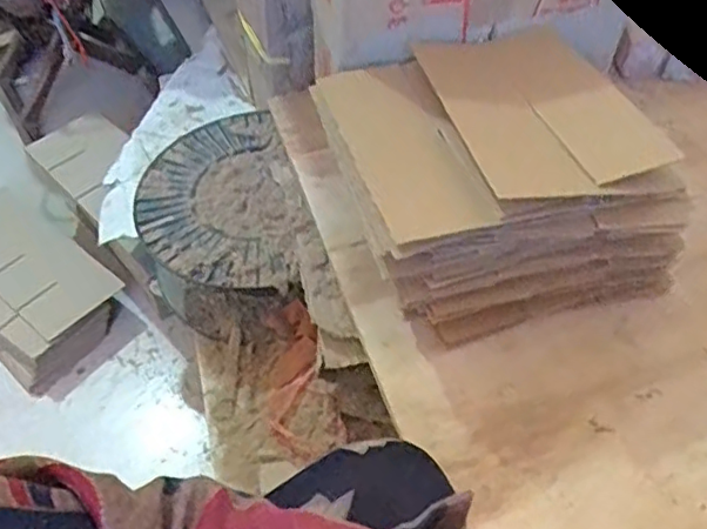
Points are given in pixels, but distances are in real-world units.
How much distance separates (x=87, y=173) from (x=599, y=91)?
815mm

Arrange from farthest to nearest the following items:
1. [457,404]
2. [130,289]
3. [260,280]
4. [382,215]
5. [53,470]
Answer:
1. [130,289]
2. [260,280]
3. [457,404]
4. [382,215]
5. [53,470]

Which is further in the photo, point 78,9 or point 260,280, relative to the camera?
point 78,9

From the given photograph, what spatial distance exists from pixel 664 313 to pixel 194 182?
0.474 metres

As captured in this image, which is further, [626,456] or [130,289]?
[130,289]

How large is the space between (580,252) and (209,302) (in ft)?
1.287

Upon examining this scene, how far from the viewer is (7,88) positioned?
1381 millimetres

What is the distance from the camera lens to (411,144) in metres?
0.547

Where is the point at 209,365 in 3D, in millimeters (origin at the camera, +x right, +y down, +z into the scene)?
(-144, 101, 698)

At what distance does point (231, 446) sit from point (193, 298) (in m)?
0.179

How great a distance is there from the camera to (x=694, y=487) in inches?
20.18

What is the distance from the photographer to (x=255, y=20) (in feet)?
2.481

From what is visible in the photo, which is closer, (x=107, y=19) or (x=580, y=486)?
(x=580, y=486)

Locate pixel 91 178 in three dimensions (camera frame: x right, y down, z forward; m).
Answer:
(-0.420, -0.138, 1.109)

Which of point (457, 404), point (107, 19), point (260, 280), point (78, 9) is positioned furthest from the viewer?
point (107, 19)

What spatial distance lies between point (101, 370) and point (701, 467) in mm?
758

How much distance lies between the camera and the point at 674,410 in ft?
1.809

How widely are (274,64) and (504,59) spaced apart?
0.979ft

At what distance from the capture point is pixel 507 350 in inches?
23.10

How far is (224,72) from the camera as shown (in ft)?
3.331

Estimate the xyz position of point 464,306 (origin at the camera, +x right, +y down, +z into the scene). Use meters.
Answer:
(0.088, 0.033, 0.555)

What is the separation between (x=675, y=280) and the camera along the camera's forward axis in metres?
0.623

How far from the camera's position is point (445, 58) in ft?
1.880
